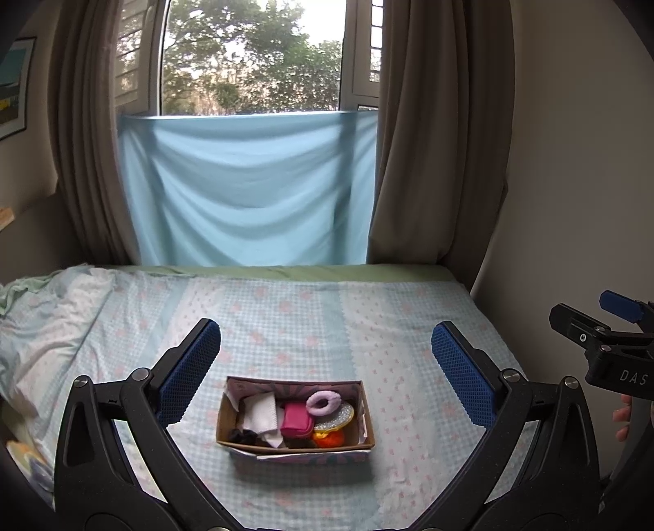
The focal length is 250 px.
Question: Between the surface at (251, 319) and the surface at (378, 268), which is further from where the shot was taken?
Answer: The surface at (378, 268)

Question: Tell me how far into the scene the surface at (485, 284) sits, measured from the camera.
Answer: Approx. 102.0 cm

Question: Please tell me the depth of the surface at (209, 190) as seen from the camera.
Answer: Approx. 105.5 cm

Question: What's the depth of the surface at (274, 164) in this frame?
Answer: Approx. 103.8 cm

